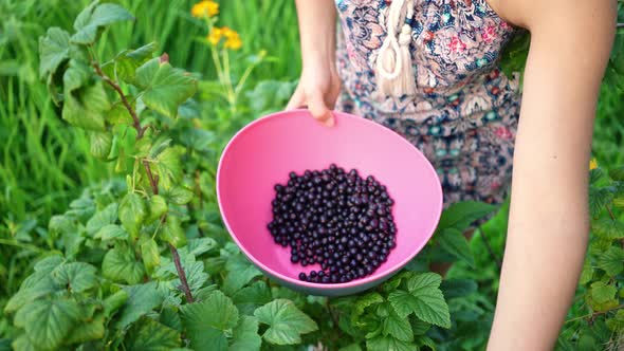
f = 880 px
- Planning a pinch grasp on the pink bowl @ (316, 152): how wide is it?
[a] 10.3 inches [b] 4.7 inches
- [a]
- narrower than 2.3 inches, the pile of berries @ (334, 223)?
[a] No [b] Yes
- [a]
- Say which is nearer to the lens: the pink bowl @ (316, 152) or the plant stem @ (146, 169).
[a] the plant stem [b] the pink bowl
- [a]
